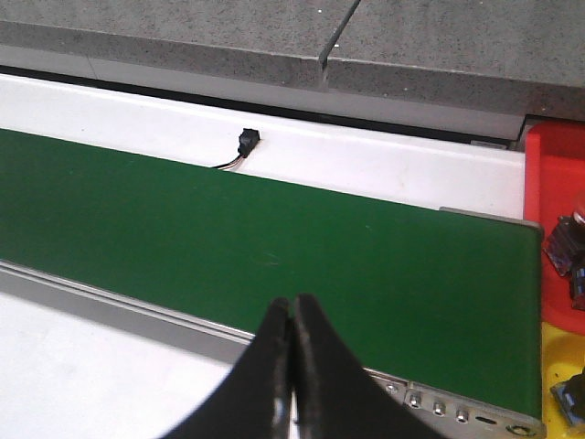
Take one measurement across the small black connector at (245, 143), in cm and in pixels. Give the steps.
True size ≈ 3.8 cm
Edge pixels: (239, 155), (254, 129)
Size in the image = √((254 − 239)² + (155 − 129)²) = 30 px
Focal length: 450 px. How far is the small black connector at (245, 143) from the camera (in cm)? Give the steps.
Depth = focal length × true size ÷ size in the image = 450 × 3.8 ÷ 30 = 57.0 cm
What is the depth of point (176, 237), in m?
0.382
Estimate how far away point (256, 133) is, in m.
0.555
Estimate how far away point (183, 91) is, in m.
0.636
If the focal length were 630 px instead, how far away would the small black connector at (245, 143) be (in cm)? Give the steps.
Depth = focal length × true size ÷ size in the image = 630 × 3.8 ÷ 30 = 79.8 cm
